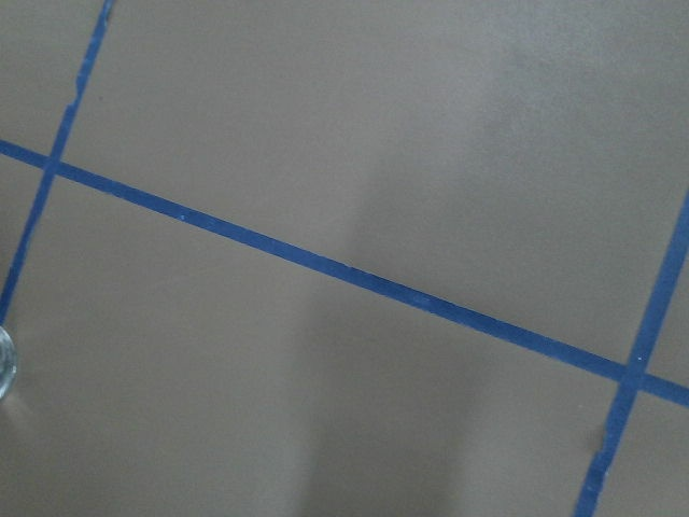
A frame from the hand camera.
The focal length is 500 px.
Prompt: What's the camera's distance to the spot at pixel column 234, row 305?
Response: roughly 32 cm

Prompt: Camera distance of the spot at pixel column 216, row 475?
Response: roughly 32 cm

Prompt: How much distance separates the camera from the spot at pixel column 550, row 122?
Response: roughly 29 cm

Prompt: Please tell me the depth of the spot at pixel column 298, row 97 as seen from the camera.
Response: roughly 32 cm

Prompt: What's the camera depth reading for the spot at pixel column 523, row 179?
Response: roughly 29 cm

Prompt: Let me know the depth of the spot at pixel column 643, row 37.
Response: roughly 28 cm

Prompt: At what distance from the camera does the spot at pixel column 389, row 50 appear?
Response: roughly 31 cm

